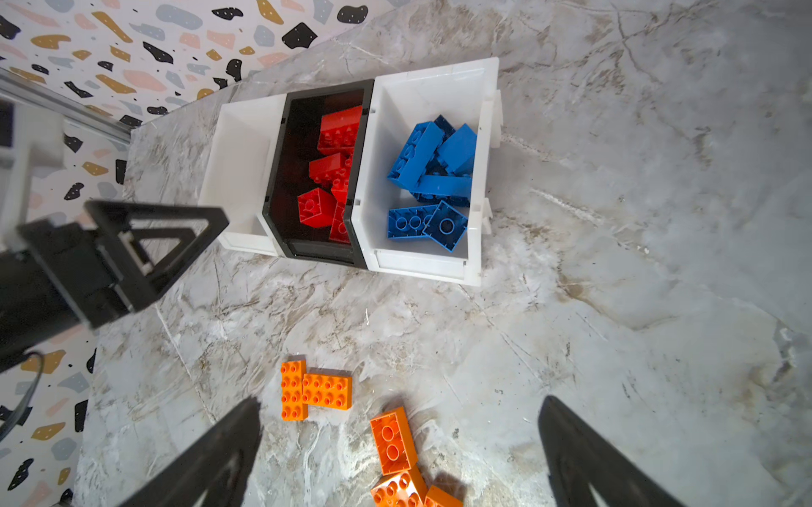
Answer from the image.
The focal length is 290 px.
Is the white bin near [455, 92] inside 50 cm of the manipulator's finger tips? Yes.
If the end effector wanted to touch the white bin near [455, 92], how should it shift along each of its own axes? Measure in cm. Right 5.6 cm / up 9.2 cm / forward 24.6 cm.
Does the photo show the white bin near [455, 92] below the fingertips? No.
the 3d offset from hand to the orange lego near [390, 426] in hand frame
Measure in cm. Left 0.8 cm / down 18.6 cm / forward 11.8 cm.
